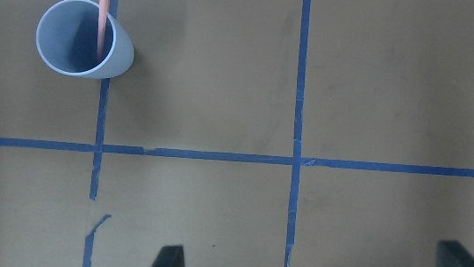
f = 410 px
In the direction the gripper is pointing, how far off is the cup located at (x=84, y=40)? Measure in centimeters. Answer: 33.9 cm.
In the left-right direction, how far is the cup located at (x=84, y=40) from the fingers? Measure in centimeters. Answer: Left 24.3 cm.
